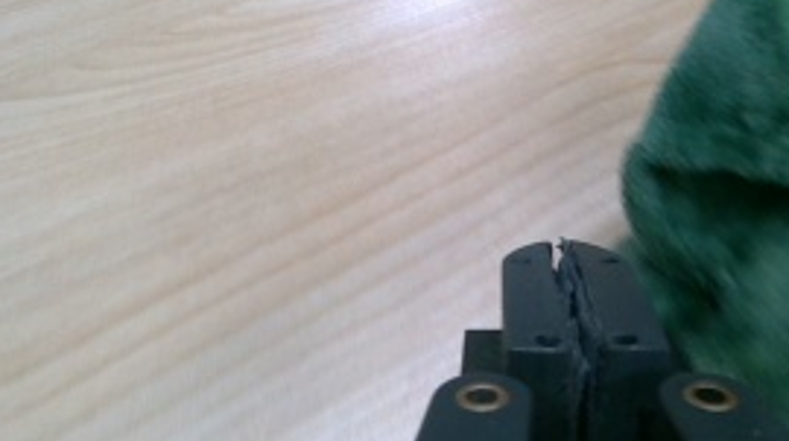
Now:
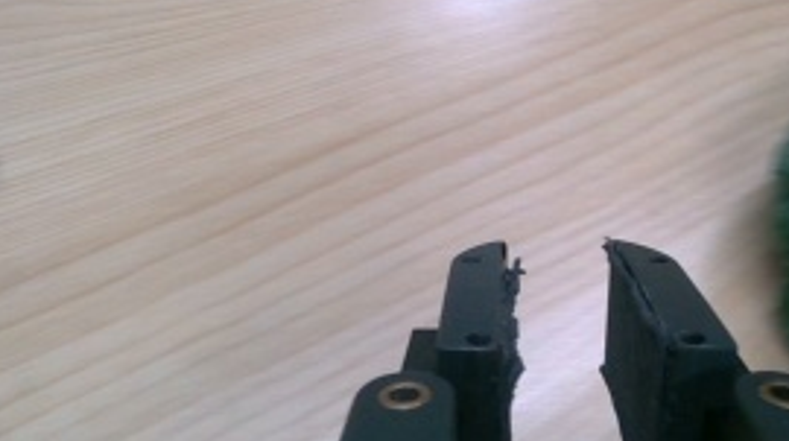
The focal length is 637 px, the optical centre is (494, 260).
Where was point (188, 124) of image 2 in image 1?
[17, 274]
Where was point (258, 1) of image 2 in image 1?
[100, 124]
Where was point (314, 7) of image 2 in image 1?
[159, 127]
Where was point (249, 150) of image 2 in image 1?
[82, 300]
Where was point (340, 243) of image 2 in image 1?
[173, 400]
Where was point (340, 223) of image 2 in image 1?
[174, 377]
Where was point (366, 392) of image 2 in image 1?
on the gripper
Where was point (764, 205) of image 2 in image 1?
hidden
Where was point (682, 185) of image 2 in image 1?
hidden
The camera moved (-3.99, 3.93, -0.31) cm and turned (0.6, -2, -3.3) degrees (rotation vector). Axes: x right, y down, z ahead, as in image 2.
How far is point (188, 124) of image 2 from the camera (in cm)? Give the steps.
Same point in image 1: (17, 274)
Lens distortion: small
Without the rotation = (17, 274) rotated by (-0.6, 2, 3.3) degrees = (51, 254)
Shift in x = 51 - 188 = -137 px
Pixels from centre = 51 - 494 = -443 px
Depth = (focal length × move right - pixels from centre × move ahead) / shift = (637 × (-3.99) - (-443) × (-0.31)) / (-137) = (-2541.63 - 137.33) / (-137) = -2678.96 / (-137) = 19.6 cm
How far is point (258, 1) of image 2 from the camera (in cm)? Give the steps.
Same point in image 1: (100, 124)
Lens distortion: small
Without the rotation = (100, 124) rotated by (-0.6, 2, 3.3) degrees = (139, 112)
Shift in x = 139 - 258 = -119 px
Pixels from centre = 139 - 494 = -355 px
Depth = (focal length × move right - pixels from centre × move ahead) / shift = (637 × (-3.99) - (-355) × (-0.31)) / (-119) = (-2541.63 - 110.05) / (-119) = -2651.68 / (-119) = 22.3 cm
